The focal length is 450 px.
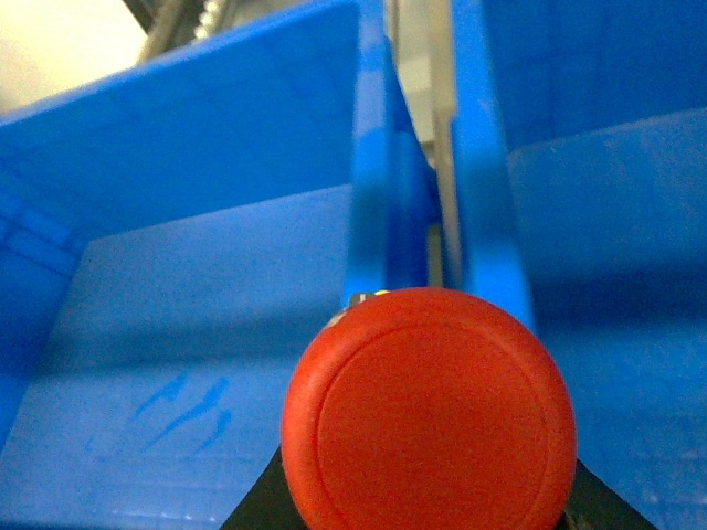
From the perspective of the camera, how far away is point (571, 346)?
0.276m

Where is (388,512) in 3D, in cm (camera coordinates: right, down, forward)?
(0.3, 3.3, 6.1)

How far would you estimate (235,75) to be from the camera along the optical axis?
0.986 feet

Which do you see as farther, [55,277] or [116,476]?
[55,277]

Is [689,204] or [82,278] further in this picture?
[82,278]

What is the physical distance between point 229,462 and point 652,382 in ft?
0.929

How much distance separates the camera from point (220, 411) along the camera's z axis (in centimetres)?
34.5

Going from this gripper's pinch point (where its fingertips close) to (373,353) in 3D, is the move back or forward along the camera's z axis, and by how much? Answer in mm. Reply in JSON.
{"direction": "back", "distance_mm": 38}

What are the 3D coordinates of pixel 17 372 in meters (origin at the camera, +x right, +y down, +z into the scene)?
(-0.336, 0.096, 0.428)

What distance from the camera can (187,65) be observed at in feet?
0.971

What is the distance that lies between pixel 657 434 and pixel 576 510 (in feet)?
0.747

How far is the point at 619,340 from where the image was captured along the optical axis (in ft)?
0.886

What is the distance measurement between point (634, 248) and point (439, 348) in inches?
11.36

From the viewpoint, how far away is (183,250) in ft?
1.446

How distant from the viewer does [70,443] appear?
1.264 feet

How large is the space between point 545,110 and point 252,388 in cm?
30.4

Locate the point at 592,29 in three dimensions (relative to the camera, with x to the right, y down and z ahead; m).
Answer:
(0.139, -0.149, 0.267)

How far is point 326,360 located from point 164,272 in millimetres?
421

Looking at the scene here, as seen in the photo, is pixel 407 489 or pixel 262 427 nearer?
pixel 407 489

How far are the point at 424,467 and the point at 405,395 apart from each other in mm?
11

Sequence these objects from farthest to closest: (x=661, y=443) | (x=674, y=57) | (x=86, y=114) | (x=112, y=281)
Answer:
(x=112, y=281)
(x=86, y=114)
(x=674, y=57)
(x=661, y=443)

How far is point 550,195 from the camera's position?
1.080ft

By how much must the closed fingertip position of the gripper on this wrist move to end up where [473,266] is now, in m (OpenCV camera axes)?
(0.027, -0.025, 0.045)

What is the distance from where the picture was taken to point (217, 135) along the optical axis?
1.145 feet

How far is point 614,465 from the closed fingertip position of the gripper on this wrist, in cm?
20.6

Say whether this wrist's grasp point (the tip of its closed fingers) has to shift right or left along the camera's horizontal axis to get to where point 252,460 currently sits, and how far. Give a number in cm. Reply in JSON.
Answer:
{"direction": "left", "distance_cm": 8.8}

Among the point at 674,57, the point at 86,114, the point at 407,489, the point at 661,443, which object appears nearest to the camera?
the point at 407,489
